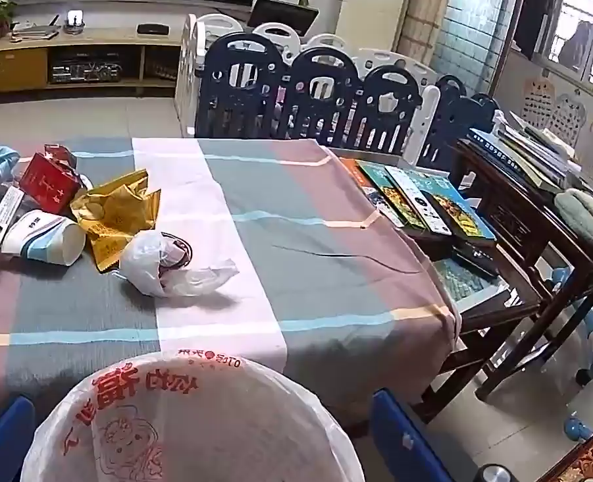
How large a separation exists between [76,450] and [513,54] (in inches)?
154.96

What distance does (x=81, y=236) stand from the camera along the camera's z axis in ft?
1.395

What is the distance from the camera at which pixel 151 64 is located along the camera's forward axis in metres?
2.233

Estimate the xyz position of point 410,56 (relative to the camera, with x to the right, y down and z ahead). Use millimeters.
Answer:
(918, -1377, 2772)

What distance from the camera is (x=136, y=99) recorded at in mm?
2263

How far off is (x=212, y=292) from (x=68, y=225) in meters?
0.183

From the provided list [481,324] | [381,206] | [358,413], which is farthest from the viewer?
[381,206]

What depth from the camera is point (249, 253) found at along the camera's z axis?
1.733 feet

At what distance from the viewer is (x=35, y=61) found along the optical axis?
1.828 m

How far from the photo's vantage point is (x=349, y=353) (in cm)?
45.5

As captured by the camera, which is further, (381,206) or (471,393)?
(471,393)

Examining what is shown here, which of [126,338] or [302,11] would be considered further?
[302,11]

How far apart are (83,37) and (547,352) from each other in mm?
2800

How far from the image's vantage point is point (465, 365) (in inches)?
29.62

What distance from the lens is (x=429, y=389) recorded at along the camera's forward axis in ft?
3.008

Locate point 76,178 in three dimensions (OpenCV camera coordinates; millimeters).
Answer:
(-281, -87, 469)

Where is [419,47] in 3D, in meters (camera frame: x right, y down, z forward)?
(0.987, -1.436, 2.714)

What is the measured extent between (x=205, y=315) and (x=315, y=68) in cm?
156.0

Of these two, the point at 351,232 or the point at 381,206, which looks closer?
the point at 351,232

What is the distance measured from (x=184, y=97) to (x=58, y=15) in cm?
125.1

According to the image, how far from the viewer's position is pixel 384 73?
1.843 metres

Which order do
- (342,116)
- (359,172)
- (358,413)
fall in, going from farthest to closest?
(342,116) → (359,172) → (358,413)

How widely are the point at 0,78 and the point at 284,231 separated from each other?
225.7 centimetres
